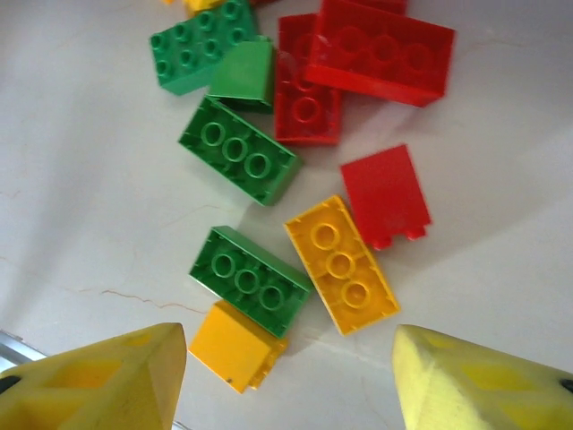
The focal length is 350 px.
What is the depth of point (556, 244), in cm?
16.5
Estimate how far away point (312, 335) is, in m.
0.20
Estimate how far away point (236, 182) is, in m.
0.19
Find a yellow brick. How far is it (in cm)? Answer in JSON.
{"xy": [340, 263], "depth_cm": 17.6}
